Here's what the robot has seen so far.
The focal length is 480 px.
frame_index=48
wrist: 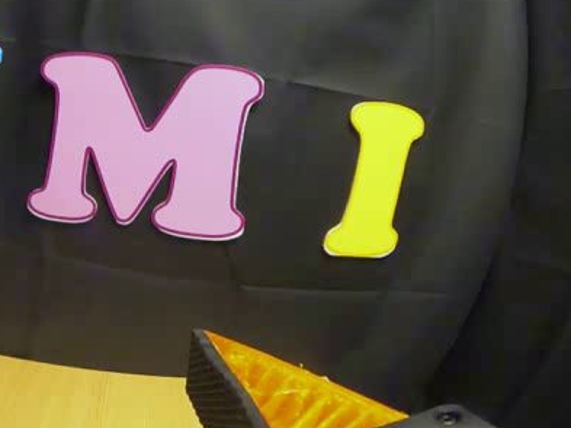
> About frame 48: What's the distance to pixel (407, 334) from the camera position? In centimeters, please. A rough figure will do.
Depth: 92 cm.
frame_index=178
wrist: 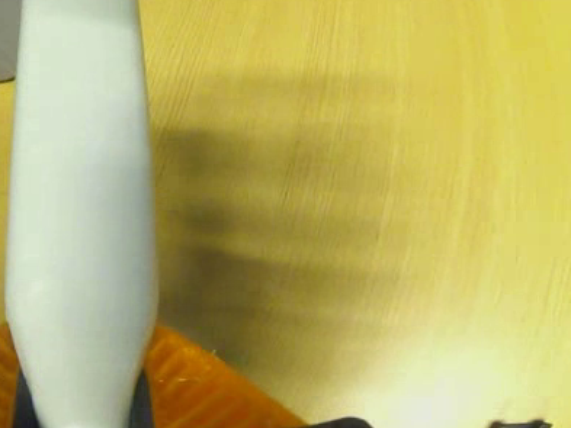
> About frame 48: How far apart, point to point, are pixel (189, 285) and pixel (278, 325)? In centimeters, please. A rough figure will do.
I'd say 19 cm.
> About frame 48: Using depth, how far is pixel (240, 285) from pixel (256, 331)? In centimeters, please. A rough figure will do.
About 11 cm apart.
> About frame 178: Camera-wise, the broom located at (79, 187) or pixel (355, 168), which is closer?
The closer one is the broom located at (79, 187).
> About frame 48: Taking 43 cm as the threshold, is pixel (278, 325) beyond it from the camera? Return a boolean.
True
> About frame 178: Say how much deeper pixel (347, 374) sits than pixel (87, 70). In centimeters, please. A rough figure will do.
Just about 20 cm.
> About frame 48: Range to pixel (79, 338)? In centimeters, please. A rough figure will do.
Approximately 69 cm.
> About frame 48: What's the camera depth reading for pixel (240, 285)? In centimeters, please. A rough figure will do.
76 cm or so.
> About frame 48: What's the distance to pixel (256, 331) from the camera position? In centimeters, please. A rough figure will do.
79 cm, roughly.
